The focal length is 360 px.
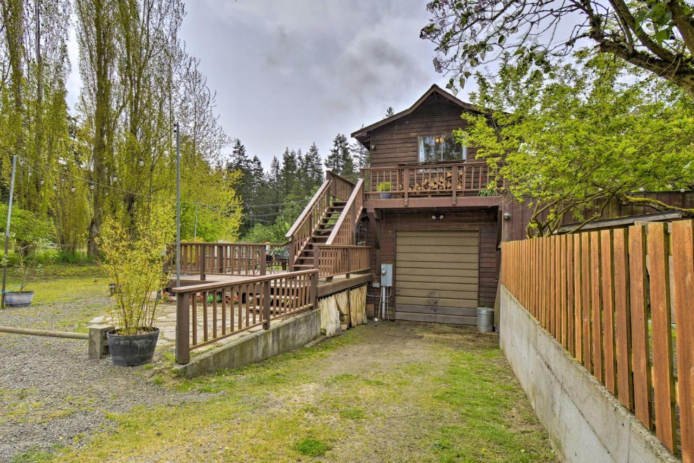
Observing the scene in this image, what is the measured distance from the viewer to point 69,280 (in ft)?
39.3

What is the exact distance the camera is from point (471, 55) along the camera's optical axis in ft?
8.57

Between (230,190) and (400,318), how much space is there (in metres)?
13.7

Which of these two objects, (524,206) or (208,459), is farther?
(524,206)

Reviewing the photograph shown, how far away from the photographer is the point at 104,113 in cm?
1455

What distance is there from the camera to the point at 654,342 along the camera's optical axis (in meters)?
1.39

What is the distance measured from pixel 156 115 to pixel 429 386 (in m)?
16.4

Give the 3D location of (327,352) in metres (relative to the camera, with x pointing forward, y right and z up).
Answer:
(5.92, -0.33, -2.02)

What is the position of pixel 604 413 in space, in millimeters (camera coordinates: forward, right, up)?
(1710, 1239, -877)

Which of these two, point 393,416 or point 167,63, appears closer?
point 393,416

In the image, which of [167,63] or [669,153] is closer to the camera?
[669,153]

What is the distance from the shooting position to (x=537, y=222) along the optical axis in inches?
208

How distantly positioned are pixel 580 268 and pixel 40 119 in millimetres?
17611

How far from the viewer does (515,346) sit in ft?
15.7

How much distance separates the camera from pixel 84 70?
14523 millimetres

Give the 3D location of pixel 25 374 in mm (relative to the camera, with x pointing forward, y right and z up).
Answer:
(3807, -3436, -1534)

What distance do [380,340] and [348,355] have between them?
172cm

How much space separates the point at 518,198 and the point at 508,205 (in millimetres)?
1327

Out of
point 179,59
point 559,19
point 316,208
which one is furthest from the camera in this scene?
point 179,59

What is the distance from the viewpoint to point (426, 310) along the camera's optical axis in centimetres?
1004

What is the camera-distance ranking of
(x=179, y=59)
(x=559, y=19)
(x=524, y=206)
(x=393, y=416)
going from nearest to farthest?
(x=559, y=19) < (x=393, y=416) < (x=524, y=206) < (x=179, y=59)

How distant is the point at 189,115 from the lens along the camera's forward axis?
17.9 meters

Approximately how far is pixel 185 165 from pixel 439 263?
43.9 feet
